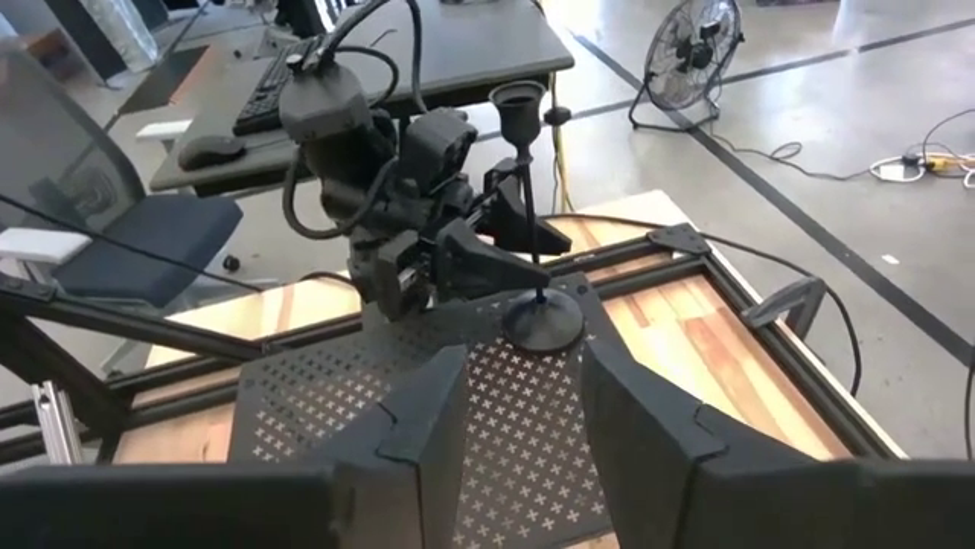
### what sideways move puts the gripper in line with the black candle stick holder at (543, 319)? A rough figure will do. Answer in a sentence.
Measured sideways from the fingers, the position of the black candle stick holder at (543, 319) is 4 centimetres right.

### What is the projected distance from the fingertips to the black candle stick holder at (543, 319) along the approach direction? A rough figure will do. Answer in a sentence.
In the pointing direction, the distance still to close between the jaws and the black candle stick holder at (543, 319) is 27 centimetres.

